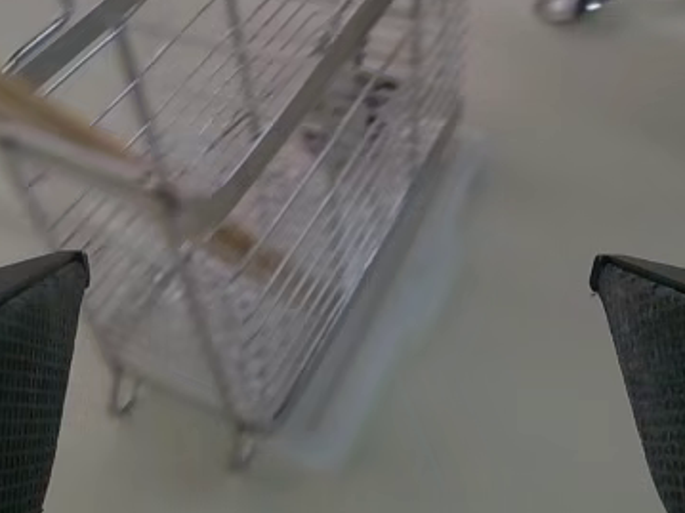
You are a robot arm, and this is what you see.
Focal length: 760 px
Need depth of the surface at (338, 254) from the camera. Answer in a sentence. The image puts the surface at (338, 254) at a depth of 0.307 m.
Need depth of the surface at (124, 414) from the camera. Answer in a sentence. The image puts the surface at (124, 414) at a depth of 0.286 m.
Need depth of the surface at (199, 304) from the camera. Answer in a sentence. The image puts the surface at (199, 304) at a depth of 0.208 m.
